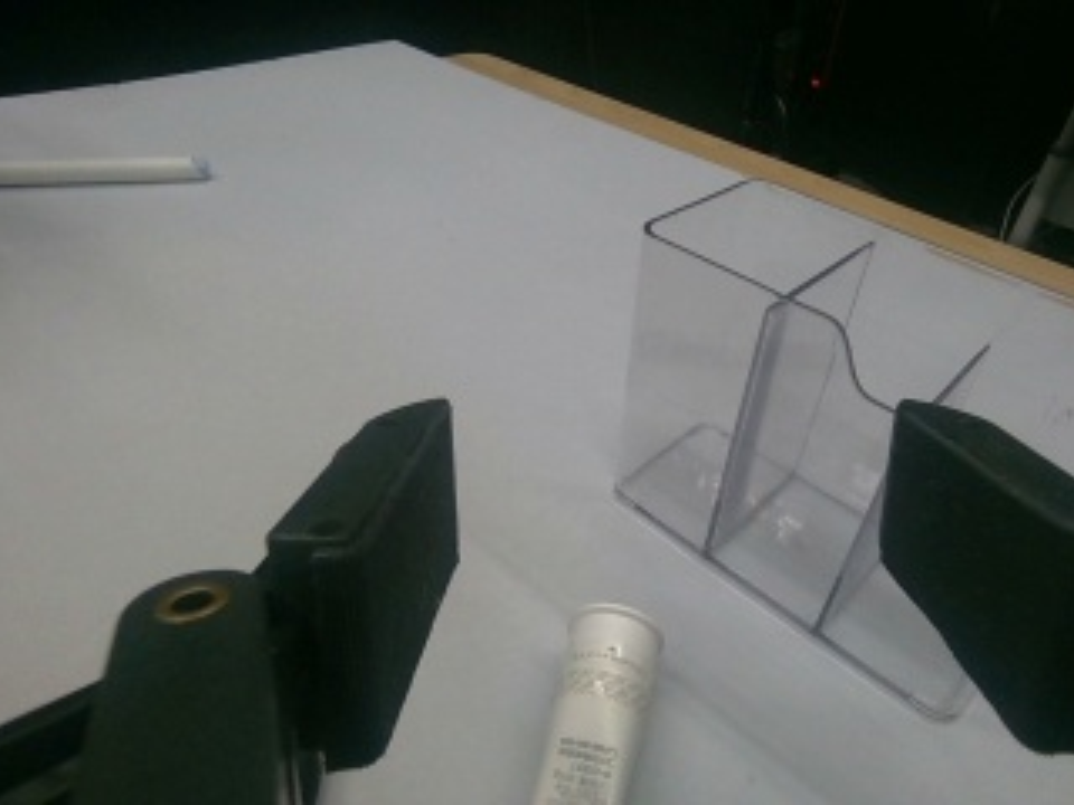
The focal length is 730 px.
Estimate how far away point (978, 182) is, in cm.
182.4
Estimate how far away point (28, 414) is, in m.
0.264
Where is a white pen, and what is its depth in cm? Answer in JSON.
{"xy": [149, 169], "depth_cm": 41.5}
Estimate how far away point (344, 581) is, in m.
0.063
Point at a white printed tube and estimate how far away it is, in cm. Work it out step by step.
Pixel: (612, 655)
Edges: (557, 700), (643, 717)
Size in the image = √((643 - 557)² + (717 - 700)²) = 88 px
True size ≈ 2.1 cm
Depth = focal length · true size / size in the image = 730 · 2.1 / 88 = 17.4 cm
